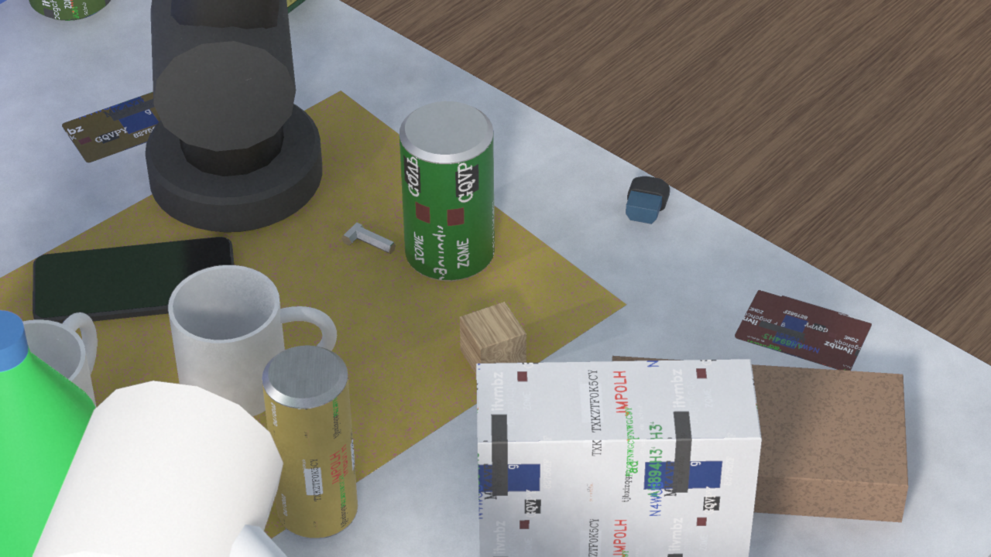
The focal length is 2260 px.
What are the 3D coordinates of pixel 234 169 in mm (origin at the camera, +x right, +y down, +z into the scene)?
(-193, -81, 1677)

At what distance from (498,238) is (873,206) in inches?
41.77

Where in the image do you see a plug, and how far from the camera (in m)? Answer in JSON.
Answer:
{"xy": [646, 199], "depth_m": 1.686}

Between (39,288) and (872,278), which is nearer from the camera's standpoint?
(39,288)

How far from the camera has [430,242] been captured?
1619 mm

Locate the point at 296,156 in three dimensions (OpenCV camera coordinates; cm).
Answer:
(-14.9, -9.1, 169.5)

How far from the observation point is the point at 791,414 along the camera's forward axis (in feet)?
4.927

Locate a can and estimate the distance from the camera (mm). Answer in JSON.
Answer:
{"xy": [312, 440], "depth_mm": 1405}

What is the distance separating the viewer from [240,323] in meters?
1.588

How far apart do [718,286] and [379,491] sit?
0.307m

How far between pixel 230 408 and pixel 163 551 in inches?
3.36

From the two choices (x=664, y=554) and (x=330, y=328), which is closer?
(x=664, y=554)

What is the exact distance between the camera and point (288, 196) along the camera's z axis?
1681mm

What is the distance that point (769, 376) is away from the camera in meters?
1.527

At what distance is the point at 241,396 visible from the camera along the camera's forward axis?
5.043ft

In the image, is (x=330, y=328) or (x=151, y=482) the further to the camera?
(x=330, y=328)

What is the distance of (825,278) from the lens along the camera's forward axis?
5.406ft

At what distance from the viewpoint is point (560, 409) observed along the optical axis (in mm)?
1292

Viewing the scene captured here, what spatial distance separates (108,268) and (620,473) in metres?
0.515
